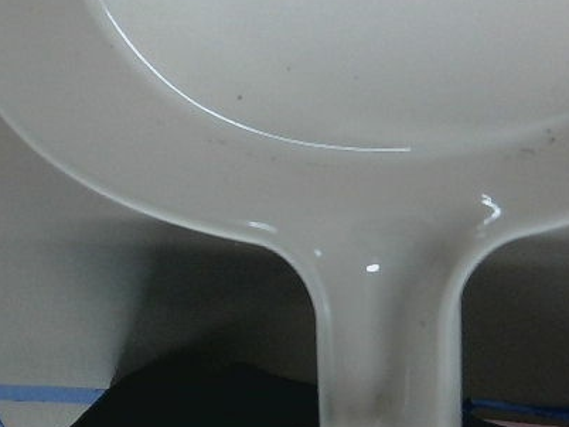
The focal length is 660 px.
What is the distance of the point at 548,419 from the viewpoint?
0.26m

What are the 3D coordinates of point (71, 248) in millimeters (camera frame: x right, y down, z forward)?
(-90, 15, 286)

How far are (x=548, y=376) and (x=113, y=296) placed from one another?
186mm

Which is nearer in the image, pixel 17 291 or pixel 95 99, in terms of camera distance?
pixel 95 99

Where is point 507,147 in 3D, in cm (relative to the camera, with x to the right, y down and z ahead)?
(6.2, -1.8, 18.1)

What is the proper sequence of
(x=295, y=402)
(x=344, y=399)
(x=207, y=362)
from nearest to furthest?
(x=344, y=399) → (x=295, y=402) → (x=207, y=362)

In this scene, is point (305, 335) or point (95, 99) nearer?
point (95, 99)

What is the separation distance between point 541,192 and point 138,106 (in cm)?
11.1

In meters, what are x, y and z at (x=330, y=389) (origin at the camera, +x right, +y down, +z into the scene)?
(0.010, 0.039, 0.143)

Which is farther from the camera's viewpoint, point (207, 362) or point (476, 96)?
point (207, 362)

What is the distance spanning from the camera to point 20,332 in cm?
31.6

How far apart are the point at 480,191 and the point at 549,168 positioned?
0.063ft

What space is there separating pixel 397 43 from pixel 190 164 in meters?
0.07

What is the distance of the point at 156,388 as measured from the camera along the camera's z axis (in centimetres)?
29.7

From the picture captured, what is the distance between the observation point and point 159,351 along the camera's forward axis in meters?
0.30

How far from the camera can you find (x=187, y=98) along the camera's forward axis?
19.9cm

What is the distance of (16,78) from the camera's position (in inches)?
6.75

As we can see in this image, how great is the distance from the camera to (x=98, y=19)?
196 millimetres

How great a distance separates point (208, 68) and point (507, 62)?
0.278 ft

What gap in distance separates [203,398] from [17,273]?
0.327 ft

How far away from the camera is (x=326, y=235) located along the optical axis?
0.525 ft

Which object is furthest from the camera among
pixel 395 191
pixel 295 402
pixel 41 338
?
pixel 41 338

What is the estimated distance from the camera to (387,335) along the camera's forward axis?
0.14m
